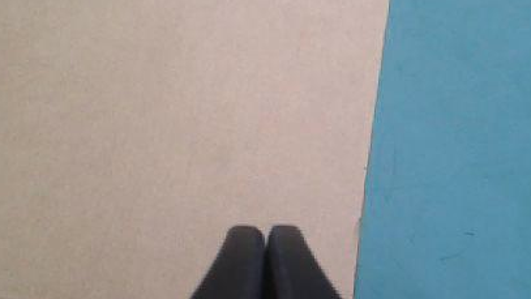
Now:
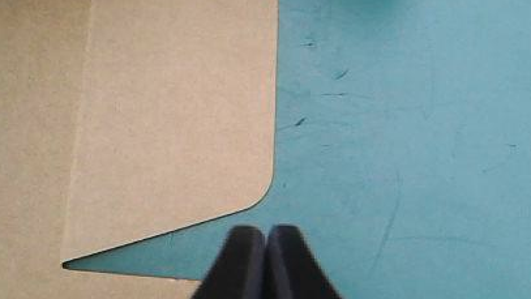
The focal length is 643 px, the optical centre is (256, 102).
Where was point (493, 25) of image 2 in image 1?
[459, 108]
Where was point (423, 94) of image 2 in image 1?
[386, 175]
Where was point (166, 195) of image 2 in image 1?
[118, 269]
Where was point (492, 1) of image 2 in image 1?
[459, 84]
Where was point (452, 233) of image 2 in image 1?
out of view
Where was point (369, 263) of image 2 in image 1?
out of view
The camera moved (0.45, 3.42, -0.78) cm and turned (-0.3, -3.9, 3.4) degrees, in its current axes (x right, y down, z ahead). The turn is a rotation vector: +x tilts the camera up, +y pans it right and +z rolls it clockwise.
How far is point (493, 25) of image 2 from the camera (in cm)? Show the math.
In image 1: (459, 108)
Lens distortion: small
Corrected for the turn = (459, 108) rotated by (0.3, 3.9, -3.4) degrees = (508, 91)
Parallax in y = 91 - 25 = 66 px
Pixels from centre = 91 - 102 = -11 px
Depth = (focal length * move down - pixels from centre * move ahead) / parallax = (643 * 3.42 - (-11) * (-0.78)) / 66 = (2199.06 - 8.58) / 66 = 2190.48 / 66 = 33.2 cm
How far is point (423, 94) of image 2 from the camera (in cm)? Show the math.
In image 1: (386, 175)
Lens distortion: small
Corrected for the turn = (386, 175) rotated by (0.3, 3.9, -3.4) degrees = (436, 163)
Parallax in y = 163 - 94 = 69 px
Pixels from centre = 163 - 102 = 61 px
Depth = (focal length * move down - pixels from centre * move ahead) / parallax = (643 * 3.42 - 61 * (-0.78)) / 69 = (2199.06 - (-47.58)) / 69 = 2246.64 / 69 = 32.6 cm
